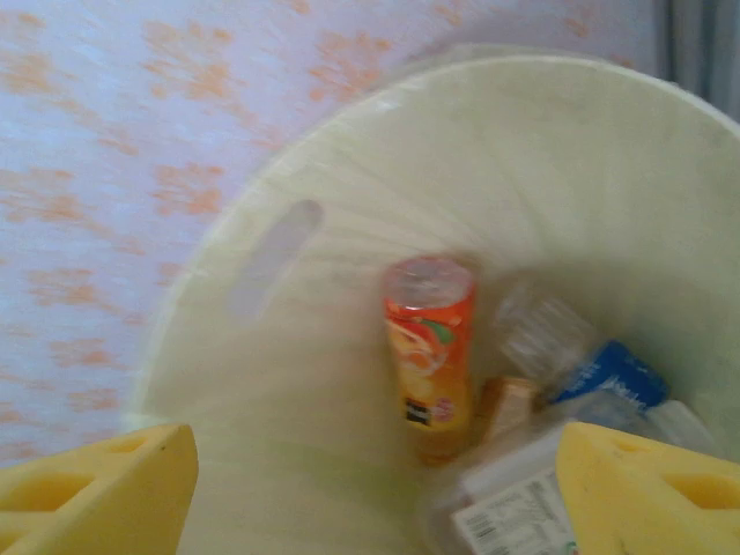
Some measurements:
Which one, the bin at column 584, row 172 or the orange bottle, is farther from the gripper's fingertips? the orange bottle
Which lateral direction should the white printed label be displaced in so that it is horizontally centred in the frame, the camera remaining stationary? left
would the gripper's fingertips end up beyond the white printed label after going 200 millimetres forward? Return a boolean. true
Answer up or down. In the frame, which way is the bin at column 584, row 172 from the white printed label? up
